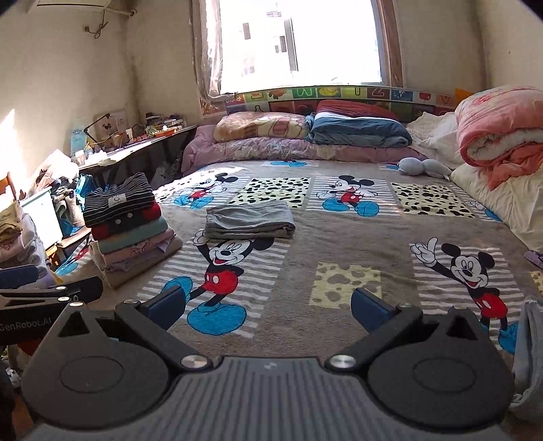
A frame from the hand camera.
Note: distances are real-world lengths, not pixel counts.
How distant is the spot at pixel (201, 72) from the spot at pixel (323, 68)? Approx. 0.89 m.
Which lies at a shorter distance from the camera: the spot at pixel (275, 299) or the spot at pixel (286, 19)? The spot at pixel (275, 299).
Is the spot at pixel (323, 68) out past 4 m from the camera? Nope.
